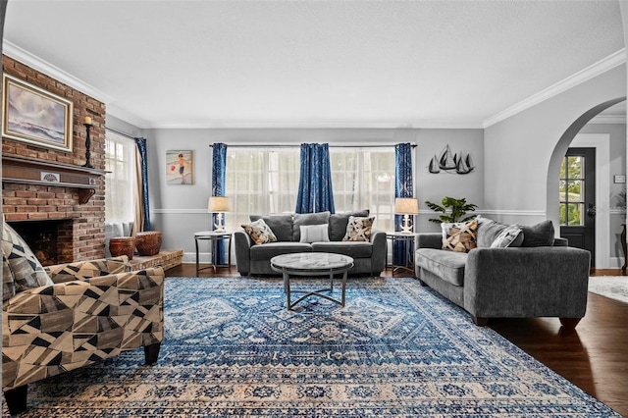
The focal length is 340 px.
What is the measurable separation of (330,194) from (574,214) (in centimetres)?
383

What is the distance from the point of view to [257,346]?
8.07 ft

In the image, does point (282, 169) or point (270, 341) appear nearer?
point (270, 341)

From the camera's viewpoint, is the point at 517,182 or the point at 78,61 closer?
the point at 78,61

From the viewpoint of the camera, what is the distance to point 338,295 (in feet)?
12.2

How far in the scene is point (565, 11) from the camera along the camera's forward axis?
8.46ft

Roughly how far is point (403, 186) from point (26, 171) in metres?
4.93

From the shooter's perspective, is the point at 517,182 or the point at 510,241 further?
the point at 517,182

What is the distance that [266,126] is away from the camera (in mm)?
5805

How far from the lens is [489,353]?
235cm

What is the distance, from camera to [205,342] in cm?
254

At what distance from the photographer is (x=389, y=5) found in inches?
98.3

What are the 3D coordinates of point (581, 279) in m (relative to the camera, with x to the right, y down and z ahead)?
(2.16, 0.57, 2.74)

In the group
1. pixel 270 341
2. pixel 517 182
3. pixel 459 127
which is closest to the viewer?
pixel 270 341

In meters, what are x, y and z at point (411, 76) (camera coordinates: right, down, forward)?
(1.07, -1.46, 3.73)

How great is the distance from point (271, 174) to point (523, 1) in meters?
4.22

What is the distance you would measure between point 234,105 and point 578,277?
14.3ft

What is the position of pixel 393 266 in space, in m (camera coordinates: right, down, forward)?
(1.29, 0.93, 5.48)

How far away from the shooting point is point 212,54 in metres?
3.25

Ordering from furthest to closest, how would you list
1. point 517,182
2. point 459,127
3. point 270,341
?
point 459,127, point 517,182, point 270,341

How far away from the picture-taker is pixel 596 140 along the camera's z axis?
5.19m

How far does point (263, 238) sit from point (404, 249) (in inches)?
93.4

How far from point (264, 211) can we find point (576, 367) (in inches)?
182
